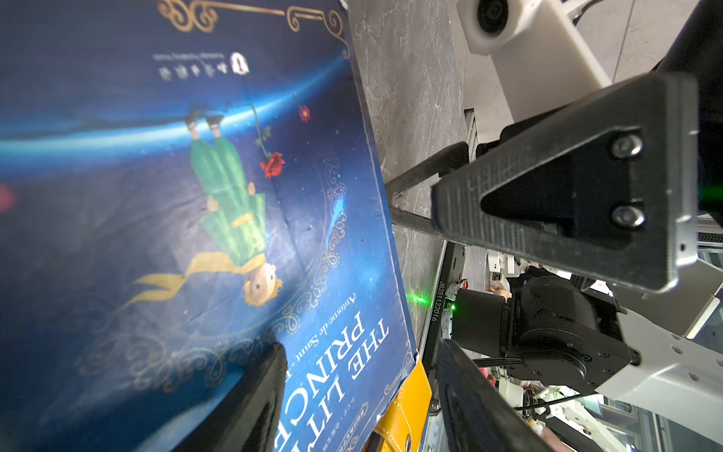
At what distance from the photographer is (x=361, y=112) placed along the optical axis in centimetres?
12.3

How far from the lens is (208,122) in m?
0.069

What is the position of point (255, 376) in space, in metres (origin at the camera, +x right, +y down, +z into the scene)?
(-0.031, 0.044, 0.074)

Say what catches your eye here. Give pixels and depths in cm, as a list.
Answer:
- yellow wallet [407, 414]: 17.8 cm
- Little Prince [196, 219]: 6.9 cm

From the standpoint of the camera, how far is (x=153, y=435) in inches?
2.59

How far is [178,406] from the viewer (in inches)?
2.77

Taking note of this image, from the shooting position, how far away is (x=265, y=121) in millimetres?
82

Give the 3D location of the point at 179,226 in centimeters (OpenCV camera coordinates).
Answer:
(-4.8, 0.3, 6.7)

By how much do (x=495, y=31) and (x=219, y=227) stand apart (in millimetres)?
134

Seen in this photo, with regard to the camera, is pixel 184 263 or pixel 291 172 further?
pixel 291 172

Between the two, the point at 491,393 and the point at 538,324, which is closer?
the point at 491,393

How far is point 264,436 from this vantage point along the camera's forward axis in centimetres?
7.6

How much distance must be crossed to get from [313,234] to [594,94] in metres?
0.101

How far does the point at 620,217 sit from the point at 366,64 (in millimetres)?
130

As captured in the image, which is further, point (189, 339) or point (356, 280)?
point (356, 280)

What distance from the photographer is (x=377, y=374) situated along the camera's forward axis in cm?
14.7

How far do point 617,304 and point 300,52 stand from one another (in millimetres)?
288

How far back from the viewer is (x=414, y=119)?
0.675ft
